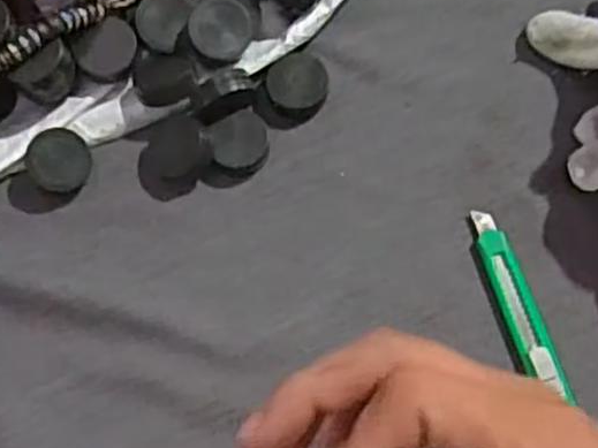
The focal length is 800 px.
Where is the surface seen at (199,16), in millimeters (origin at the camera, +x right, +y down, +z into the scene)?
(-51, -106, 408)

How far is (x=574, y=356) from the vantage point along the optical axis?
390 mm

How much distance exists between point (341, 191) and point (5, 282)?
0.17m

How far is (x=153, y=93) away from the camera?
405 millimetres

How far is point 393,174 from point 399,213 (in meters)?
0.02

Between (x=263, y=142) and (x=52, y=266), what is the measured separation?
0.12 metres

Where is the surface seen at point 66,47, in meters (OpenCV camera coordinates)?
(-0.121, -0.091, 0.408)

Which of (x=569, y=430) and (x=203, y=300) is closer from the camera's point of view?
(x=569, y=430)

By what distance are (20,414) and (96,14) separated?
203 millimetres

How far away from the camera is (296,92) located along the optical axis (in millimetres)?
421

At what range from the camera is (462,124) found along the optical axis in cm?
42.8

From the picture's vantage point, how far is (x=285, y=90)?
421 millimetres

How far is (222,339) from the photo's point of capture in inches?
15.29

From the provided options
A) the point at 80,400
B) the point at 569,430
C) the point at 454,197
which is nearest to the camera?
the point at 569,430

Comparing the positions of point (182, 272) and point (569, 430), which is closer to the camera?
point (569, 430)

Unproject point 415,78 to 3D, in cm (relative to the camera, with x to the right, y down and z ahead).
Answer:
(6.3, -7.9, 43.5)

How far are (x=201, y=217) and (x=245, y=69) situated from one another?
0.08 metres

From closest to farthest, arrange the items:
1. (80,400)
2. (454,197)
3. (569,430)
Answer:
(569,430) < (80,400) < (454,197)

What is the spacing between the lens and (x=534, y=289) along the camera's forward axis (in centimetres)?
40.0

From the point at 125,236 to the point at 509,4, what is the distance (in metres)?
0.25

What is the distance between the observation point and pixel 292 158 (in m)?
0.42

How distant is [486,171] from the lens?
0.42 meters
